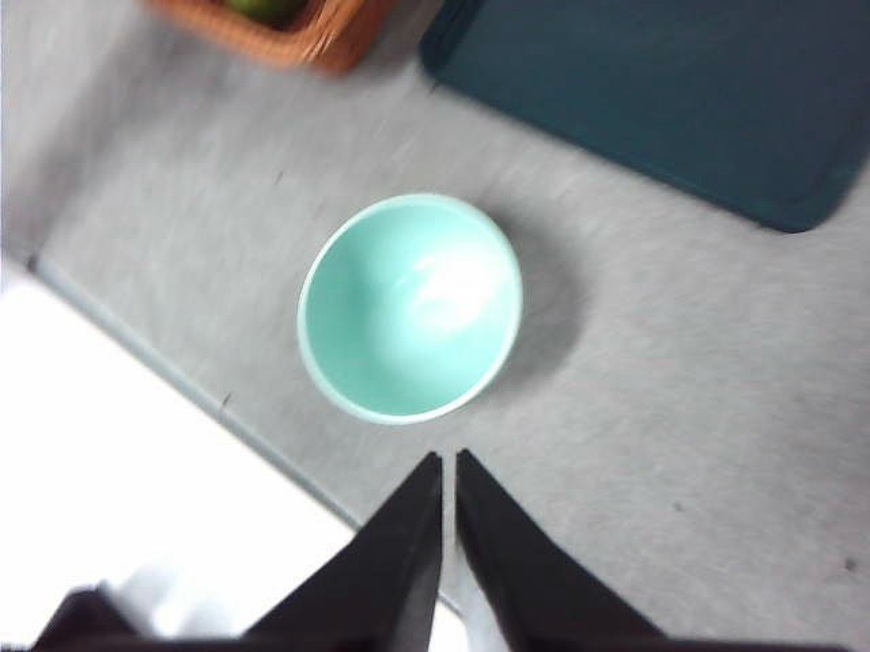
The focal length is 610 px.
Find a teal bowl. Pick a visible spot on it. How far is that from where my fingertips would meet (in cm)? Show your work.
Where the fingertips would meet: pixel (450, 471), depth ≈ 12.3 cm
Teal bowl: pixel (412, 298), depth ≈ 37.3 cm
Forward = object depth - fingertip depth = 37.3 - 12.3 = 25.0 cm
Right of the fingertips ≈ -2.1 cm
Down from the fingertips ≈ -4.6 cm
Total distance = √(forward² + right² + down²) = √(25.0² + (-2.1)² + (-4.6)²) = 25.5 cm
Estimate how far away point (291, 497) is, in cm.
36.7
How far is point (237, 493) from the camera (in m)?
0.379
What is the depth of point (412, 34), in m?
0.419
